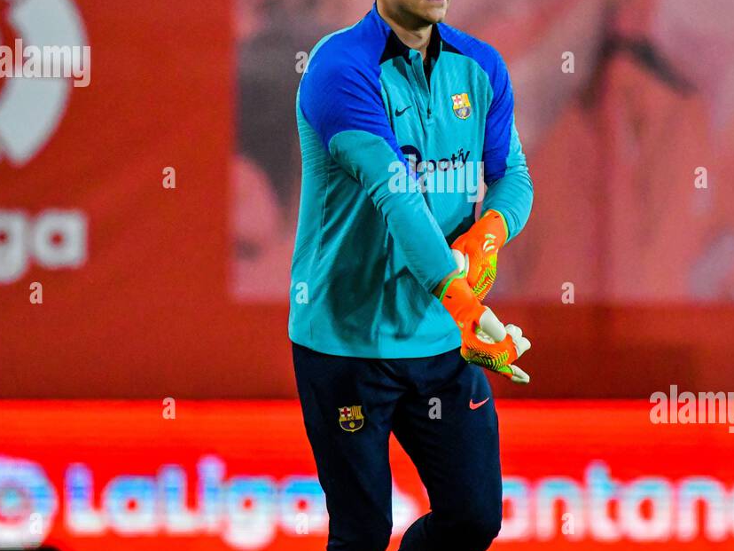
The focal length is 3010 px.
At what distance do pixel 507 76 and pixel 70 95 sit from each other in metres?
4.18

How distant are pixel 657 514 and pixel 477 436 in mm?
3697

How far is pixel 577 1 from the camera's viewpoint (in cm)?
1188

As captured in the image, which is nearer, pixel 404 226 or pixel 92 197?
pixel 404 226

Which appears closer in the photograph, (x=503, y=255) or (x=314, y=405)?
(x=314, y=405)

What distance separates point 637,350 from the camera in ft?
39.2

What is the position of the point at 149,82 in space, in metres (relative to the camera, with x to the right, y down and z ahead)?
(-0.87, -0.77, 11.99)

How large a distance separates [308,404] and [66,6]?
175 inches

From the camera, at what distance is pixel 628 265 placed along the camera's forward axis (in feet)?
39.2

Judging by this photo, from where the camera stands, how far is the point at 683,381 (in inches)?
469

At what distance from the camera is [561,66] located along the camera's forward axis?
39.0ft

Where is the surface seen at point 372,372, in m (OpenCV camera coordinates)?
(0.01, 0.25, 7.65)

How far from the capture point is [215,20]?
12.0 metres

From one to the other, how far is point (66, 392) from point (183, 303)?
579mm

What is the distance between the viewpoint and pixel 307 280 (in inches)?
306

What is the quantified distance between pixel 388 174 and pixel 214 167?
4759mm

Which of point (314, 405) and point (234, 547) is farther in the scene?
point (234, 547)

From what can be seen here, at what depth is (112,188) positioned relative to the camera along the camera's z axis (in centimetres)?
1192

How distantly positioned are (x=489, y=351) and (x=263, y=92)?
4.84 m

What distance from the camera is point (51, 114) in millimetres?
11889

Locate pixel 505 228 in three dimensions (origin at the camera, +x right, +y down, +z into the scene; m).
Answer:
(0.36, -0.12, 7.70)
